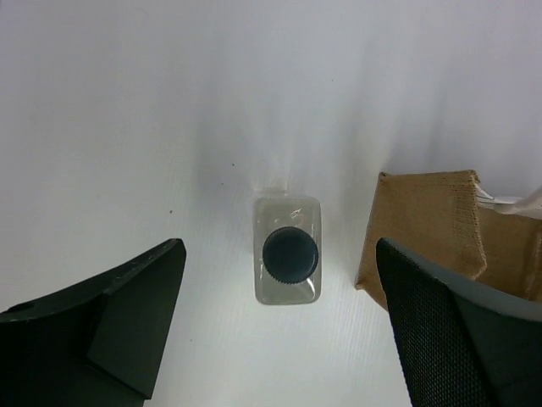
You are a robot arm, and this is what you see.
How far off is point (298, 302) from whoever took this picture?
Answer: 22.5 centimetres
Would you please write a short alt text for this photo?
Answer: Gripper above a clear, dark-capped bottle
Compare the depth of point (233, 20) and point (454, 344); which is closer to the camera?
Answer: point (454, 344)
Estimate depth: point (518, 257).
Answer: 40.3 centimetres
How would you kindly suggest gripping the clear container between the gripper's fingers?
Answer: Gently, by its two long sides
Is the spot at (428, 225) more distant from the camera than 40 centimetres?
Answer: no
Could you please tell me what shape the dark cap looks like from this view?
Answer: Round, like a circle
